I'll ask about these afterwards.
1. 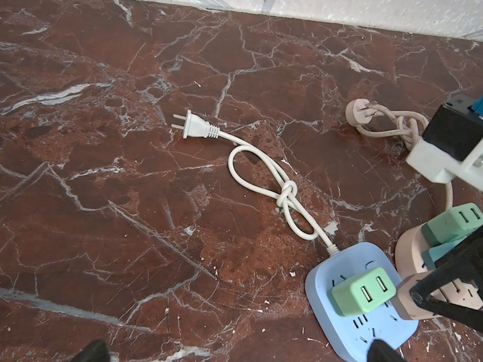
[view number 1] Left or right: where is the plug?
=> Right.
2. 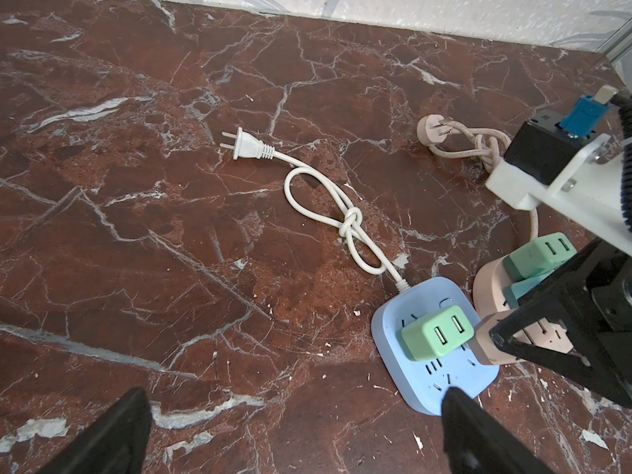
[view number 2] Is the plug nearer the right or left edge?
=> Right.
